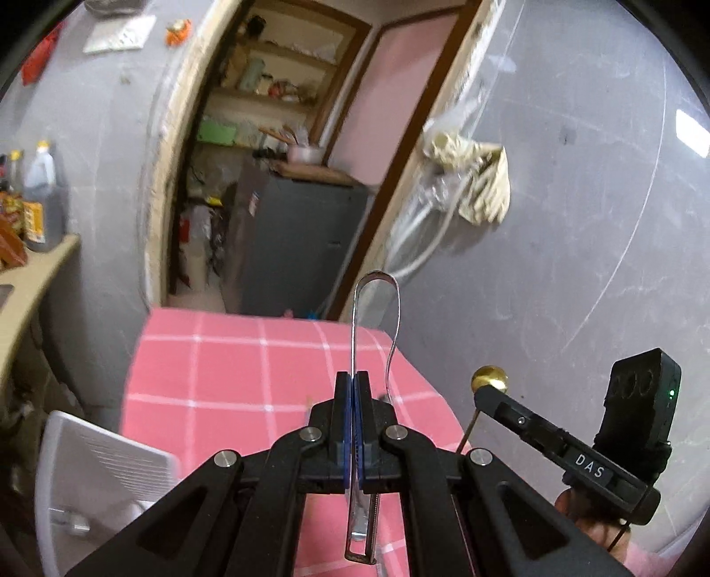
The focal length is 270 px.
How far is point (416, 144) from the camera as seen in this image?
0.742 meters

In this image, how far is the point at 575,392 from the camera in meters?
0.475

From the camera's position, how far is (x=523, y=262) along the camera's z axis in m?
0.615

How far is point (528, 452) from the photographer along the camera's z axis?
1.824ft

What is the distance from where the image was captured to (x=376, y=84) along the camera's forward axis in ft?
3.897

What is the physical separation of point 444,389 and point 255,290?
922mm

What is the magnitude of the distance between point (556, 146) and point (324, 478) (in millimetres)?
858

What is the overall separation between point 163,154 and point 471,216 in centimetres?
81.4

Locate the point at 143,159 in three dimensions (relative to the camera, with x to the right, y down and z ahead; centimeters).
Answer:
(-46.7, -33.7, 41.1)

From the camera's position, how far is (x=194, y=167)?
4.746ft

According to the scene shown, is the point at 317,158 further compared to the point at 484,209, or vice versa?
the point at 317,158

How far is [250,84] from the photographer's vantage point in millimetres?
1222

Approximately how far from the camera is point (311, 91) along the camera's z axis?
4.788 feet

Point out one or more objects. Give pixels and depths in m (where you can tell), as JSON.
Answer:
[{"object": "white slotted basket", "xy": [101, 462]}, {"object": "pink checked table", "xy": [221, 364], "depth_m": 0.344}, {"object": "looped metal utensil", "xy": [355, 329]}, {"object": "hanging cloth", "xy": [479, 191], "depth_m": 0.635}, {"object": "dark cabinet", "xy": [292, 240], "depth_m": 1.147}, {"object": "gold spoon", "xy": [488, 378], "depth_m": 0.161}]

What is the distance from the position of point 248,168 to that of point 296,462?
1403mm

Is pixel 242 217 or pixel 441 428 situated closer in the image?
pixel 441 428

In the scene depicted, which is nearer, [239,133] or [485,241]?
[485,241]

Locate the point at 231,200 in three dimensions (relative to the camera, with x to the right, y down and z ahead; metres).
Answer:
(-0.698, -0.641, 1.410)
